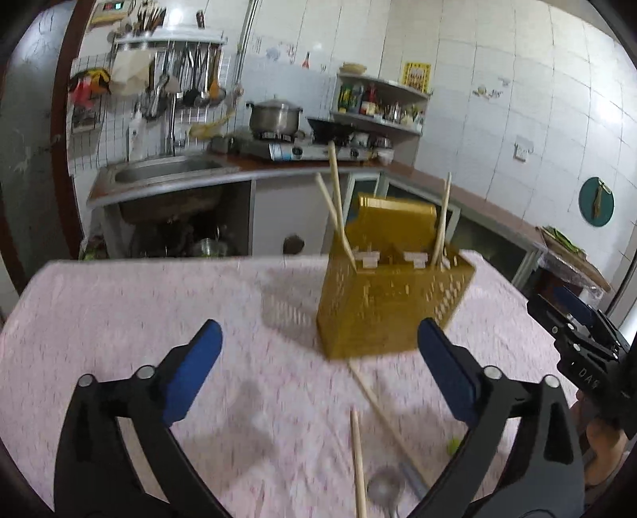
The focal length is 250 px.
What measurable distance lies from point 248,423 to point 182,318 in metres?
0.15

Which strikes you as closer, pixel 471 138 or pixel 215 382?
pixel 215 382

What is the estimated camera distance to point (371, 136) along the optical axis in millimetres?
1843

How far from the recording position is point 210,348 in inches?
3.76

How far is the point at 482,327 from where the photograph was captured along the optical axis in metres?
0.33

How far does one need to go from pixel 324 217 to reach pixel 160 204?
0.90 metres

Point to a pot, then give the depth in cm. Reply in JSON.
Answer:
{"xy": [275, 116], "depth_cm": 99.8}

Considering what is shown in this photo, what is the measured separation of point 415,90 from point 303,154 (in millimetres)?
1173

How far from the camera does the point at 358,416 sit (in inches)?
7.96

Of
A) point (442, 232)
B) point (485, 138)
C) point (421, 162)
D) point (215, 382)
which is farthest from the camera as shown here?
point (421, 162)

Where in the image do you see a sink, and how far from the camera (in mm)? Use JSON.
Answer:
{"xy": [159, 169], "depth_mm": 816}

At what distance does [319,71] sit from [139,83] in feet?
3.98

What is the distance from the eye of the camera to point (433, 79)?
1438 millimetres

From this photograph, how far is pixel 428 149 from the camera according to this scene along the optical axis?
1.70 m

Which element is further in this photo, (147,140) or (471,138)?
(471,138)

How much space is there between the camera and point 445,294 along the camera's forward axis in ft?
0.78

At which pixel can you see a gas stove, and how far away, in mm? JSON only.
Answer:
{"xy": [294, 149], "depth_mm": 1021}

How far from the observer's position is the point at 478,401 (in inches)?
2.24

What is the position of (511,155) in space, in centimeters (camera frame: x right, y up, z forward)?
(137.0, 69.3, 123.5)

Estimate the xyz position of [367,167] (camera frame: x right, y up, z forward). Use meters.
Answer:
(0.286, 0.505, 1.354)
